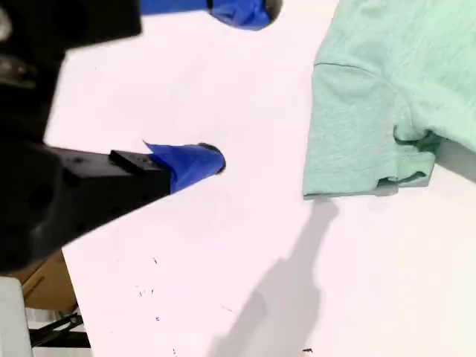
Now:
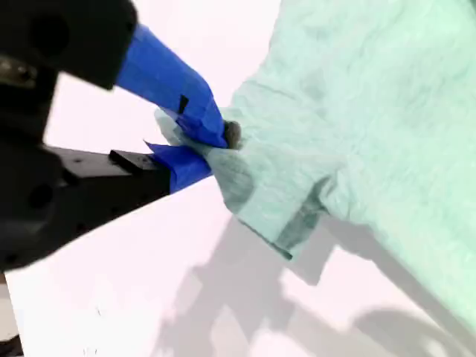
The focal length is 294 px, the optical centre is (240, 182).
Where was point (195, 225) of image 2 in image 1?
[243, 186]
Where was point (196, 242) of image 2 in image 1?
[242, 199]
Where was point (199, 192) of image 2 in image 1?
[248, 160]
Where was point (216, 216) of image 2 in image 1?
[261, 176]
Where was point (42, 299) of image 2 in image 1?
[93, 266]
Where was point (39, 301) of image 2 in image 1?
[90, 268]
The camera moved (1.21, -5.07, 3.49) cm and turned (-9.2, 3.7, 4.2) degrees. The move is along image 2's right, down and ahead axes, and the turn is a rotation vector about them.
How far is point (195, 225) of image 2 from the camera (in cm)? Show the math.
Same point in image 1: (243, 186)
Lens distortion: small
Corrected for the turn = (243, 186) rotated by (9.2, -3.7, -4.2) degrees = (222, 139)
Disparity in y = 139 - 225 = -86 px
Pixels from centre = 139 - 182 = -43 px
Depth = (focal length × move down - pixels from centre × move ahead) / disparity = (294 × (-5.07) - (-43) × 3.49) / (-86) = (-1490.58 - (-150.07)) / (-86) = -1340.51 / (-86) = 15.6 cm
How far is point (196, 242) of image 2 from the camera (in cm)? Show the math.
Same point in image 1: (242, 199)
Lens distortion: small
Corrected for the turn = (242, 199) rotated by (9.2, -3.7, -4.2) degrees = (222, 152)
Disparity in y = 152 - 242 = -90 px
Pixels from centre = 152 - 182 = -30 px
Depth = (focal length × move down - pixels from centre × move ahead) / disparity = (294 × (-5.07) - (-30) × 3.49) / (-90) = (-1490.58 - (-104.7)) / (-90) = -1385.88 / (-90) = 15.4 cm
